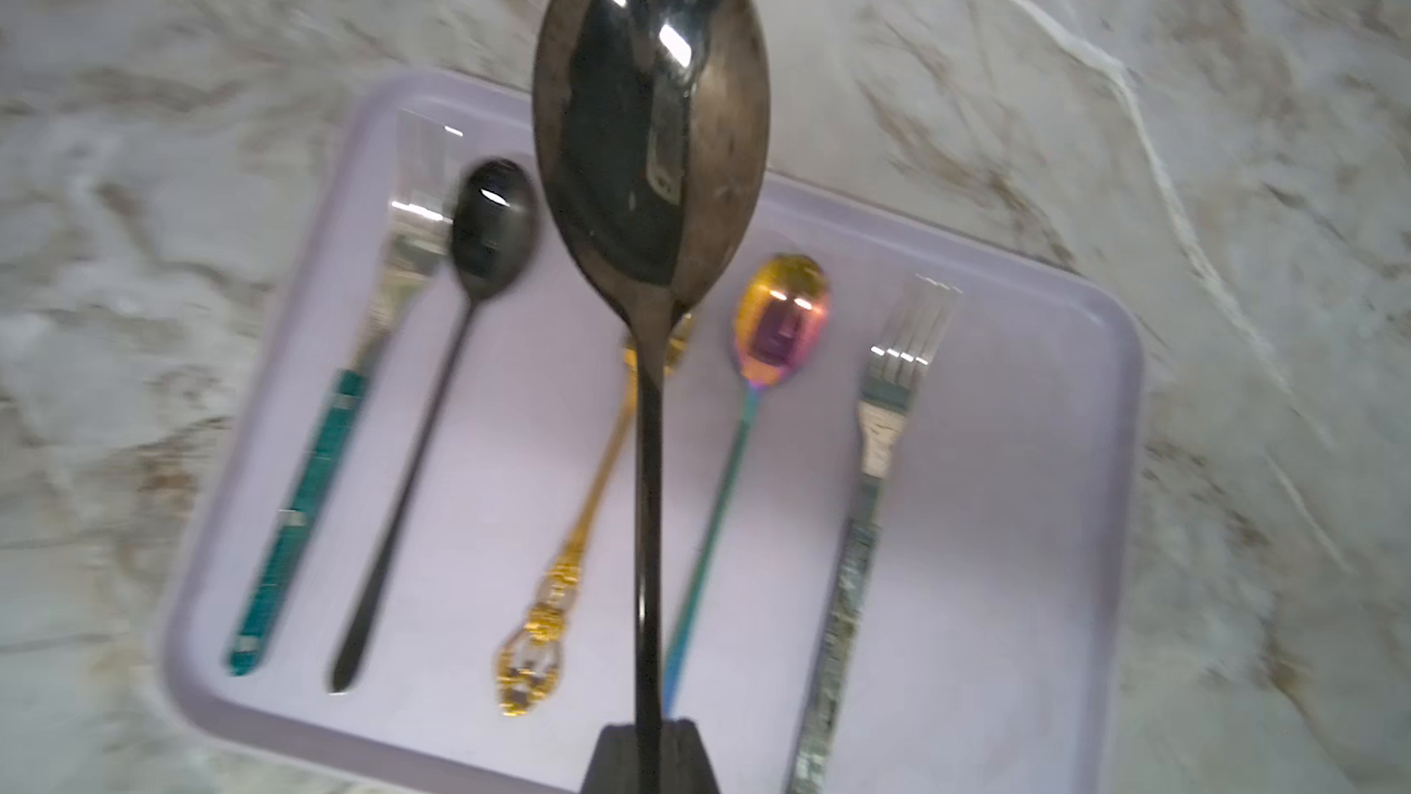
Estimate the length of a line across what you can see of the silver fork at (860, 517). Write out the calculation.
Actual size ≈ 22.3 cm
Edges: (786, 785), (926, 279)
Size in the image = √((926 − 786)² + (785 − 279)²) = 525 px
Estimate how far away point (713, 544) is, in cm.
24.3
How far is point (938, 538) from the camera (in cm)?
25.4
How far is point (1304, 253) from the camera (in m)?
0.30
